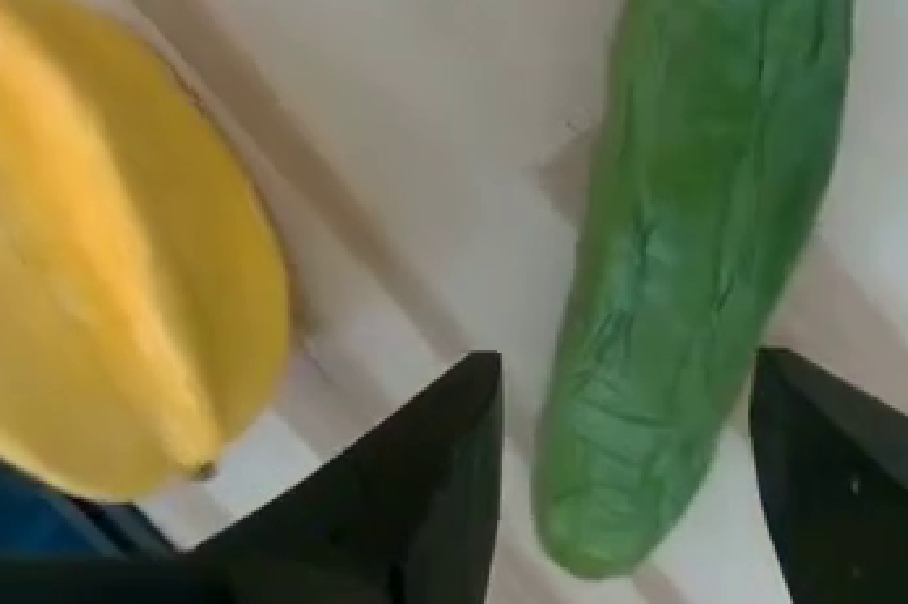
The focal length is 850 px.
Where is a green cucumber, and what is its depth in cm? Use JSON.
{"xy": [713, 160], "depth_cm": 12.9}
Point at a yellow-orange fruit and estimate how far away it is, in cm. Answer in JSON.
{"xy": [40, 239], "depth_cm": 14.2}
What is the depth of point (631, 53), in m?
0.134
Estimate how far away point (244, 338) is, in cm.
15.7
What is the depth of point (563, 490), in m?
0.165
